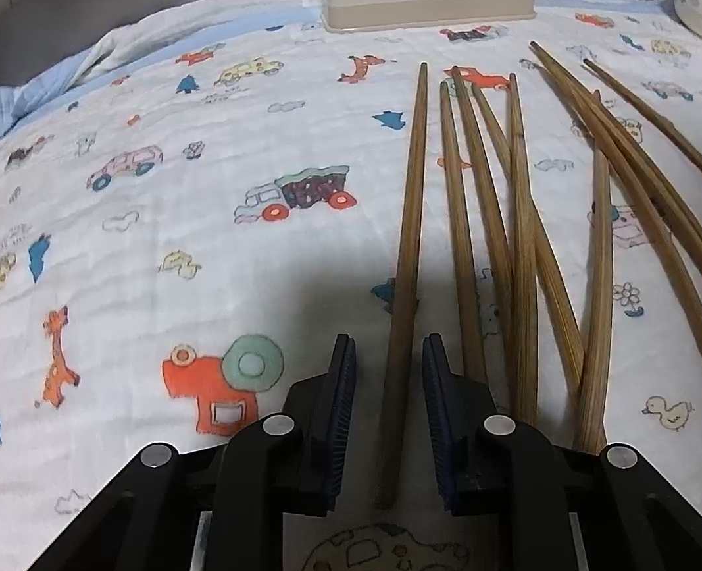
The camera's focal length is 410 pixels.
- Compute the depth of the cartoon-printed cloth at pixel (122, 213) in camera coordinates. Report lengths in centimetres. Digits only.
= 18.2
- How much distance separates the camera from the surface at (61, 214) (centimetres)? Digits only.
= 19.0
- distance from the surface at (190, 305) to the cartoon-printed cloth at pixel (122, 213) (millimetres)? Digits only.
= 78
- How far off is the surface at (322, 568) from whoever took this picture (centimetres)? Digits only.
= 9.6
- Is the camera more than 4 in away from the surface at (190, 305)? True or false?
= true
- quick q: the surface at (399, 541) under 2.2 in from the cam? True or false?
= false
